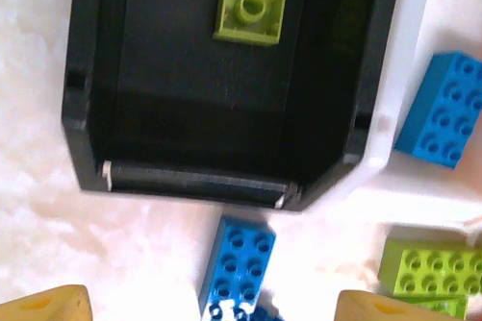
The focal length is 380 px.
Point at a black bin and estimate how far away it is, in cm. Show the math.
Location: (91, 60)
Edge pixels: (65, 74), (409, 74)
Span in pixels = 409 - 65 = 344 px
Actual span ≈ 13.4 cm
Distance = focal length · actual span / span in pixels = 380 · 13.4 / 344 = 14.8 cm
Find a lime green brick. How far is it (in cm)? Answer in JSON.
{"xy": [250, 4], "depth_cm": 19.5}
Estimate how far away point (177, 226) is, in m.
0.24
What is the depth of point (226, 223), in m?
0.23
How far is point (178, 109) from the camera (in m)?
0.22
